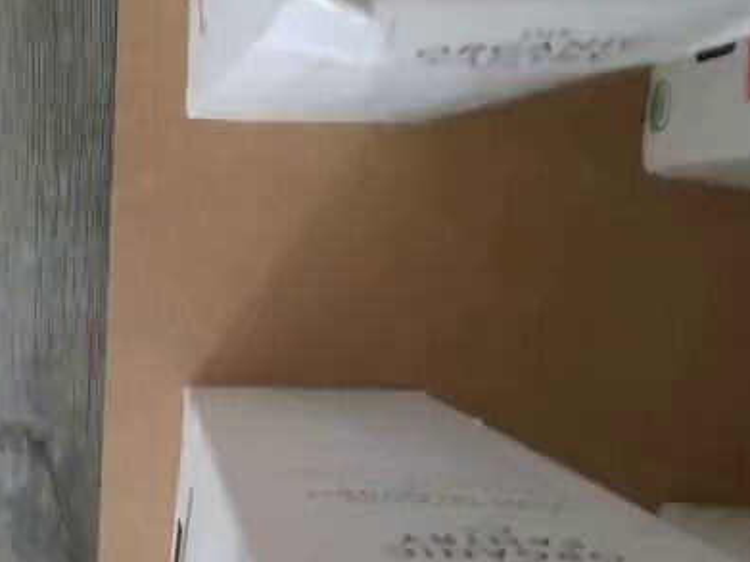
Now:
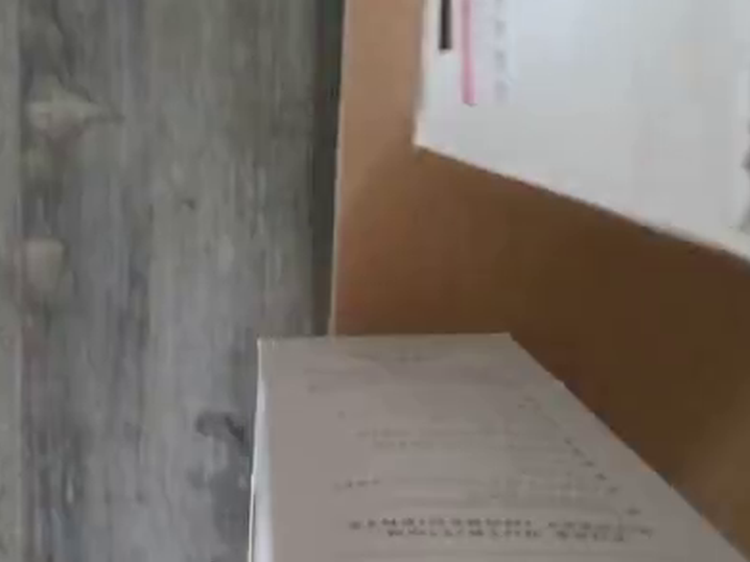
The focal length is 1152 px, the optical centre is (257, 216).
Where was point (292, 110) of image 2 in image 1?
[91, 112]
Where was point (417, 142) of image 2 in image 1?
[189, 116]
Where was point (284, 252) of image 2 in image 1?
[85, 255]
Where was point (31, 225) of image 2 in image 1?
out of view
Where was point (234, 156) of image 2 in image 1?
[33, 158]
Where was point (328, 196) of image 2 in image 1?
hidden
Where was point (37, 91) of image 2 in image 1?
out of view
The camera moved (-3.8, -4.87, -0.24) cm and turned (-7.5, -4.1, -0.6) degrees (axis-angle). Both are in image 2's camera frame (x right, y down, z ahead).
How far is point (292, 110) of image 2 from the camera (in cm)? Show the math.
Match in image 1: (91, 112)
Lens distortion: small
Corrected for the turn = (91, 112) rotated by (7.5, 4.1, 0.6) degrees = (174, -43)
Disparity in y = -43 - 110 = -153 px
Pixels from centre = -43 - 216 = -259 px
Depth = (focal length * move down - pixels from centre * move ahead) / disparity = (1152 * (-4.87) - (-259) * (-0.24)) / (-153) = (-5610.24 - 62.16) / (-153) = -5672.4 / (-153) = 37.1 cm
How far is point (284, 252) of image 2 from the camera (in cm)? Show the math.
Match in image 1: (85, 255)
Lens distortion: small
Corrected for the turn = (85, 255) rotated by (7.5, 4.1, 0.6) degrees = (168, 103)
Disparity in y = 103 - 252 = -149 px
Pixels from centre = 103 - 216 = -113 px
Depth = (focal length * move down - pixels from centre * move ahead) / disparity = (1152 * (-4.87) - (-113) * (-0.24)) / (-149) = (-5610.24 - 27.12) / (-149) = -5637.36 / (-149) = 37.8 cm
